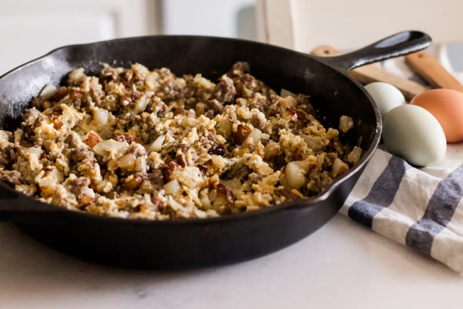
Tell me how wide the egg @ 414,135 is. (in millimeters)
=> 45 mm.
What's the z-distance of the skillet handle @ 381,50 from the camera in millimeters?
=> 760 mm.
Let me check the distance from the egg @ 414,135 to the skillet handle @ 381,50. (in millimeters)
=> 96 mm.
